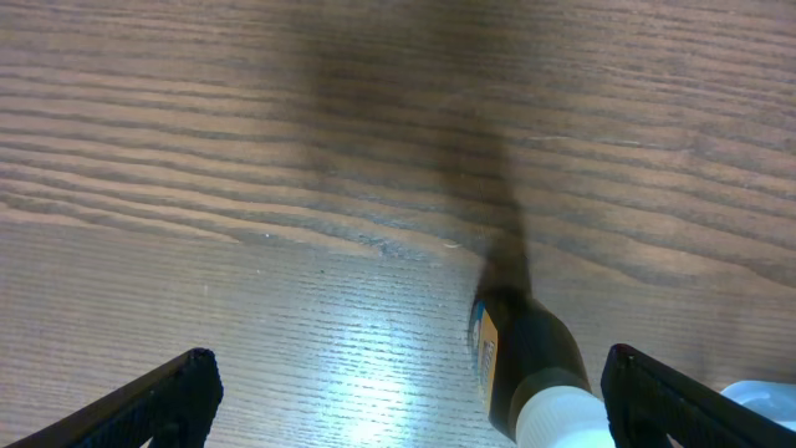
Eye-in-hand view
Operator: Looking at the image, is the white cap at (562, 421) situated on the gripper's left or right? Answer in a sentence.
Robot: Aligning the TCP with the white cap at (562, 421) requires a shift to the right.
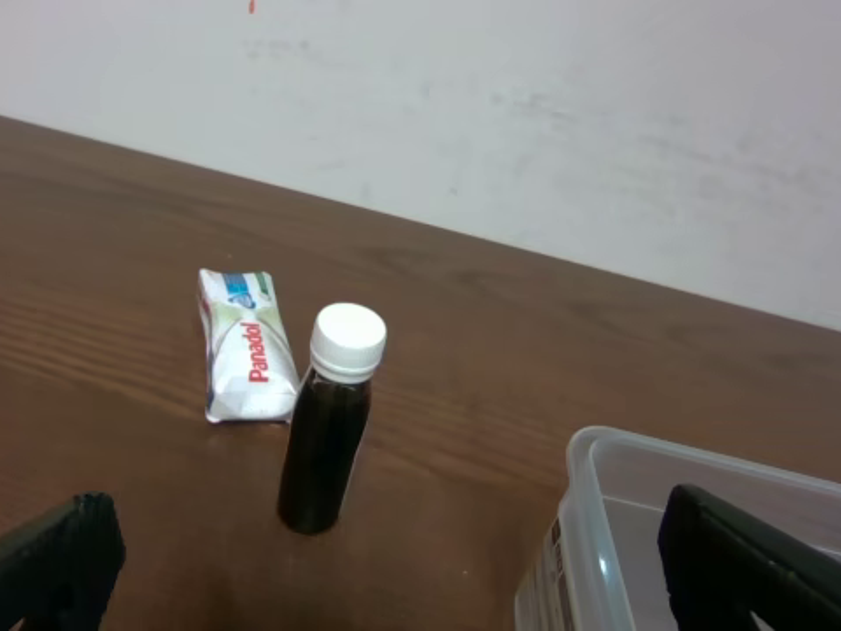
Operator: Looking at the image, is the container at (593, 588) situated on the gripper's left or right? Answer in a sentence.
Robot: Aligning the TCP with the container at (593, 588) requires a shift to the right.
